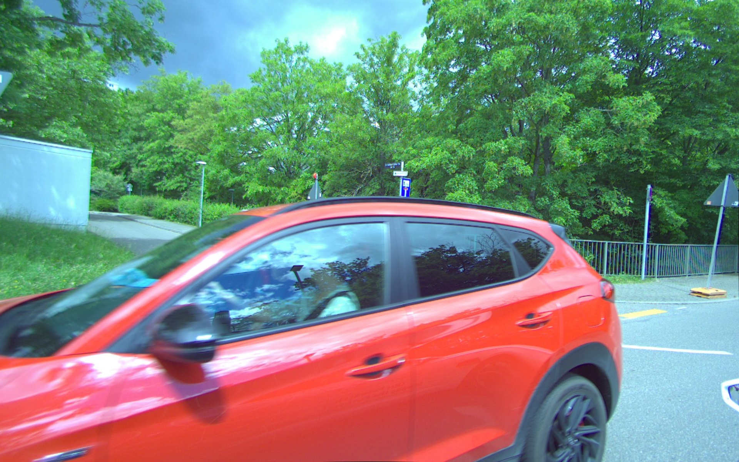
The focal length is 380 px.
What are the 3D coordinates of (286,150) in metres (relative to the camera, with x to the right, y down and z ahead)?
(-6.02, -5.60, 26.43)

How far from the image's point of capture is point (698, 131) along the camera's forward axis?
1324 cm

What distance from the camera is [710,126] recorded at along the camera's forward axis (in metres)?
13.2

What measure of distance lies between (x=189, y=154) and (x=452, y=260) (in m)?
57.0

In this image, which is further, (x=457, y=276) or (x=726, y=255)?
(x=726, y=255)

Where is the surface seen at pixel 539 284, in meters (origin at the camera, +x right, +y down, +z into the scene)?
(0.97, 0.28, 2.21)

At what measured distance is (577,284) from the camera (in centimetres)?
229

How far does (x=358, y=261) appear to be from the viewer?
5.39 feet

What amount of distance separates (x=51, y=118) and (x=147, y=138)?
96.9 ft

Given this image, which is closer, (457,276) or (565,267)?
(457,276)

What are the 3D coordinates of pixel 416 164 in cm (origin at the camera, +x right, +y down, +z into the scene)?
(170, -256, 1468)

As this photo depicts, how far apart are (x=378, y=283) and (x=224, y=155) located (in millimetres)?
34973

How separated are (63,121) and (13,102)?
61.6 feet

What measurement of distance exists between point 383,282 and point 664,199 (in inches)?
612

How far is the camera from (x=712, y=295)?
9396 mm

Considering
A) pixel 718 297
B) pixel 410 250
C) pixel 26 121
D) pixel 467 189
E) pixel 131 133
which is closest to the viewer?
pixel 410 250

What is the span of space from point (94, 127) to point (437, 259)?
29.2 m

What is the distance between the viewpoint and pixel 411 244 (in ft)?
7.13

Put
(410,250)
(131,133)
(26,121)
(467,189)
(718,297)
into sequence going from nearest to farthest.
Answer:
(410,250) → (718,297) → (467,189) → (26,121) → (131,133)

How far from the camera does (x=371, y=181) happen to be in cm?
2210

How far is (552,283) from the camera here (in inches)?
87.0

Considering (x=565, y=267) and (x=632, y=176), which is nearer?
(x=565, y=267)

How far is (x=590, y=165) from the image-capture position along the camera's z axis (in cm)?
1508
